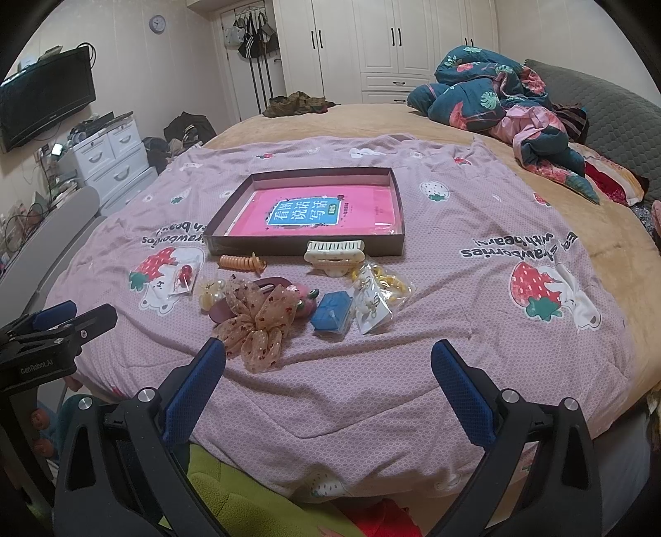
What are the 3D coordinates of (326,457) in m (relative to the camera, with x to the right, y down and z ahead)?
(-0.001, 0.161, 0.176)

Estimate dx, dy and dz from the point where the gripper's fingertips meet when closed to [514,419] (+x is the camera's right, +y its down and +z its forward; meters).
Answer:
(0.055, 0.008, -0.078)

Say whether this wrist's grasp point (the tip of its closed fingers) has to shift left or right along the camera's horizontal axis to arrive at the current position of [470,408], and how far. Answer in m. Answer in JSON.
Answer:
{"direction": "right", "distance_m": 0.049}

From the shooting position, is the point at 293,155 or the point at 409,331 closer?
the point at 409,331

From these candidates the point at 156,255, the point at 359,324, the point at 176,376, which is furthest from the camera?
the point at 156,255

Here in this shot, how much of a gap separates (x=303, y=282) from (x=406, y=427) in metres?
0.211

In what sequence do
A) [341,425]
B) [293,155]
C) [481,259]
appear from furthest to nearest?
[293,155], [481,259], [341,425]

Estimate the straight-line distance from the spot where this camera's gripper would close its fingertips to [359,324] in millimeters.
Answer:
143

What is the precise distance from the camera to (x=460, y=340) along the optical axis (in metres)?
0.231

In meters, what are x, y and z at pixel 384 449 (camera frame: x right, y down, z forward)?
(0.049, 0.155, 0.178)

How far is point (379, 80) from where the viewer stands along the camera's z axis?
204.7 centimetres

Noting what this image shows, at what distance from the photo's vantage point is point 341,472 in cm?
17.0

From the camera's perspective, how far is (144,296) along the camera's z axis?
0.318 m

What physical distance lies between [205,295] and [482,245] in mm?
401

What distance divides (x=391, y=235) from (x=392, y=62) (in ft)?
8.744

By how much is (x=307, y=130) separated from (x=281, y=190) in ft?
1.930

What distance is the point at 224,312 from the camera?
27.3 cm

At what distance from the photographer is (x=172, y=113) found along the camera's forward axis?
1819 millimetres

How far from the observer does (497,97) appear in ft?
2.357

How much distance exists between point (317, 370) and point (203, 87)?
3366 millimetres

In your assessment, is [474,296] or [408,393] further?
[474,296]

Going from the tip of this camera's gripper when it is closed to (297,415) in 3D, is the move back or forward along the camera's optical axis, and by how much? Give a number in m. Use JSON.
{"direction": "forward", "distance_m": 0.070}

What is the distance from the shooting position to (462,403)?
3.01 inches

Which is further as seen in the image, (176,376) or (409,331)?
(409,331)

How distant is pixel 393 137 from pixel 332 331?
647 millimetres

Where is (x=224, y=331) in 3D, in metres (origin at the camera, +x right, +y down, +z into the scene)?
(-0.109, 0.063, 0.246)

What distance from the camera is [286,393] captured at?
21.3 centimetres
